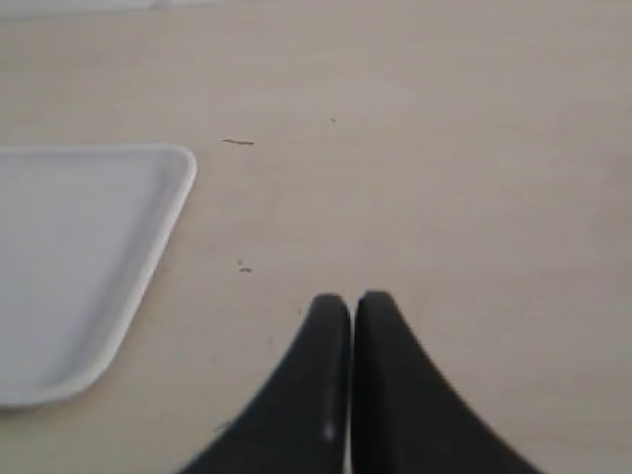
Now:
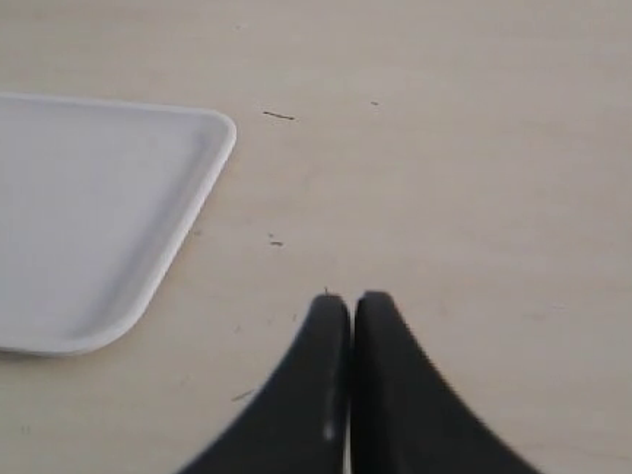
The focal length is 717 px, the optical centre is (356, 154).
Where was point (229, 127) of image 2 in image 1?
[189, 159]
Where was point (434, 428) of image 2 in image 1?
on the gripper
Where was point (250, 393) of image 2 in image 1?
[230, 421]
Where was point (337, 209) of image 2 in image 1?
[303, 228]
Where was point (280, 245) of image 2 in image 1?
[250, 271]
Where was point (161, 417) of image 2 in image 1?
[142, 457]
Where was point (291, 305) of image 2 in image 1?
[264, 329]
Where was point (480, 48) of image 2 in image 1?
[431, 55]
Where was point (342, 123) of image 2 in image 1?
[301, 142]
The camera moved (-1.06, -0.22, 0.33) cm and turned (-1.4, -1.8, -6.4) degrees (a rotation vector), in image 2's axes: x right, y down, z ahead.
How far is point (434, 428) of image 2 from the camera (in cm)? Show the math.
Same point in image 1: it moves with the camera, so can't triangulate
Estimated depth ≈ 7.8 cm
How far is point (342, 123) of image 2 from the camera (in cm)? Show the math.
Same point in image 1: (301, 142)
Lens distortion: small
With the camera's turn undone = (301, 142) rotated by (1.4, 1.8, 6.4) degrees = (326, 120)
Shift in x = 326 - 342 = -16 px
Pixels from centre = 326 - 356 = -30 px
Depth = (focal length × move right - pixels from centre × move ahead) / shift = (717 × (-1.06) - (-30) × 0.33) / (-16) = (-760.02 - (-9.9)) / (-16) = -750.12 / (-16) = 46.9 cm
